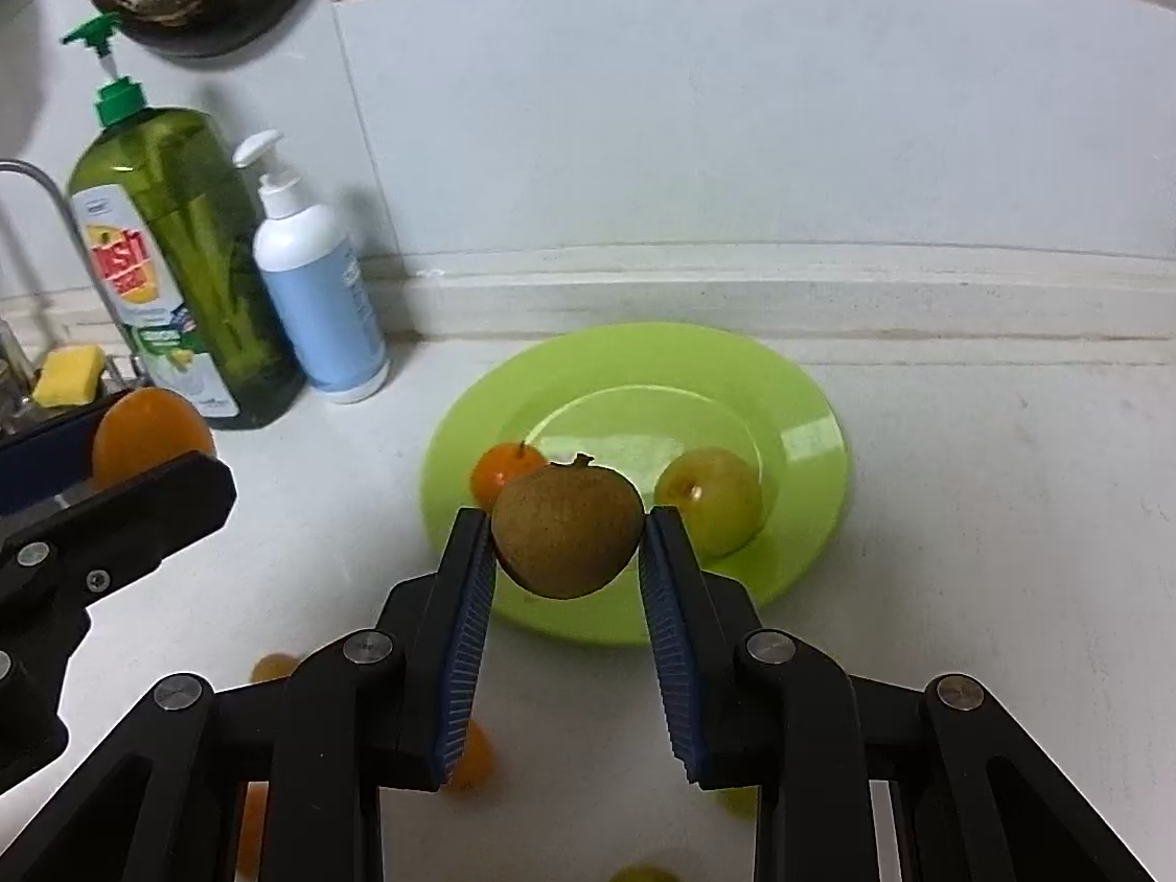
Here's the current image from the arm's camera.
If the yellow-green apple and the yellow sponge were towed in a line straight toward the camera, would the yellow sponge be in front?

no

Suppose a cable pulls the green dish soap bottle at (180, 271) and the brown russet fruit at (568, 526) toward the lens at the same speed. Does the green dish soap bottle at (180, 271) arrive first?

no

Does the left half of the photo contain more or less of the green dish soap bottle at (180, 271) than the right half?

more

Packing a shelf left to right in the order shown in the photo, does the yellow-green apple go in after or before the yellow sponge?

after

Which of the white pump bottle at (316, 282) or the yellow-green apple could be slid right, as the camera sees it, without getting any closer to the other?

the yellow-green apple

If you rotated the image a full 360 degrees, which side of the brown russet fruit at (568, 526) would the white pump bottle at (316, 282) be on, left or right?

left

